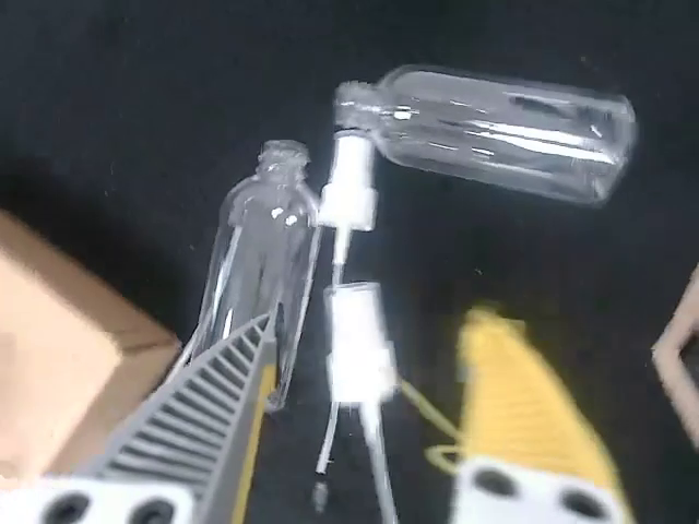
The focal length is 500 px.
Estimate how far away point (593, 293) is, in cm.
21.8
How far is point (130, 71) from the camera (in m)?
0.276
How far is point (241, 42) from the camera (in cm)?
26.7
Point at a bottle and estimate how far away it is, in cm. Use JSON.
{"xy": [268, 237], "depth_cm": 23.8}
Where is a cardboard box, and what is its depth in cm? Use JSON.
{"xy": [83, 355], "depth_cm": 19.5}
